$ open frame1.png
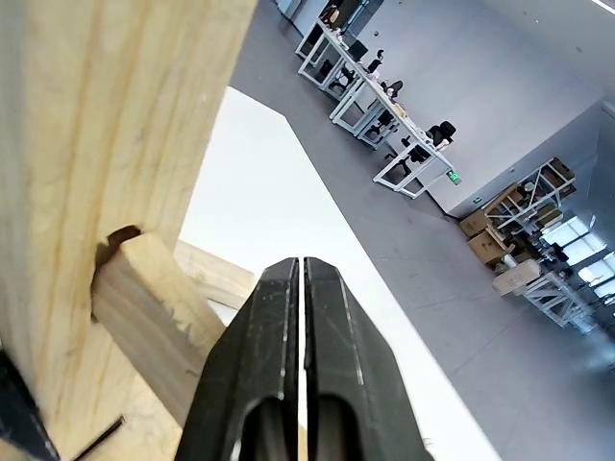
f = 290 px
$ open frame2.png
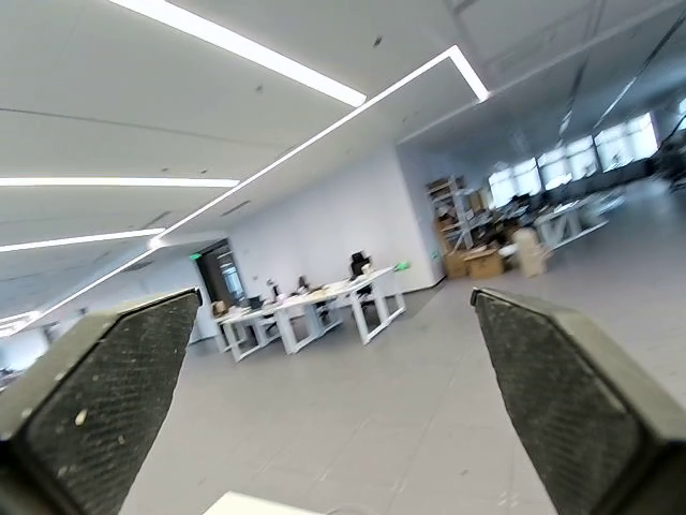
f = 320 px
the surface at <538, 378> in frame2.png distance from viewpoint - 3 inches
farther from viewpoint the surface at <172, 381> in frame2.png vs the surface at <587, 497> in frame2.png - the surface at <172, 381> in frame2.png
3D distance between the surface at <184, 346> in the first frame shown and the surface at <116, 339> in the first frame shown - 1 inch
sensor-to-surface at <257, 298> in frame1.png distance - 3 inches
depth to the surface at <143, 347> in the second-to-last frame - 3 inches
